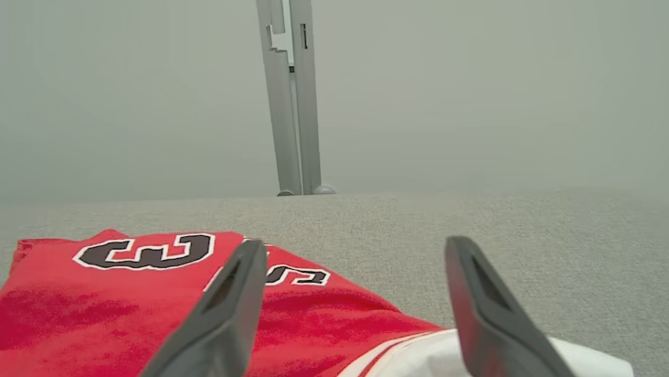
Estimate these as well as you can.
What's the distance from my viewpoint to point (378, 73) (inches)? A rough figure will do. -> 28 inches
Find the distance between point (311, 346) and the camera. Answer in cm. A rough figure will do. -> 23 centimetres
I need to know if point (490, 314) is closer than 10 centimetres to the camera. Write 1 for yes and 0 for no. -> 1
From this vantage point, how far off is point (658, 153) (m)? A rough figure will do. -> 0.73 metres
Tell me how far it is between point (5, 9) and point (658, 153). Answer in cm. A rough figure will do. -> 104 centimetres
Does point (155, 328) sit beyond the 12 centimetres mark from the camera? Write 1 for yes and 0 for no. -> 1
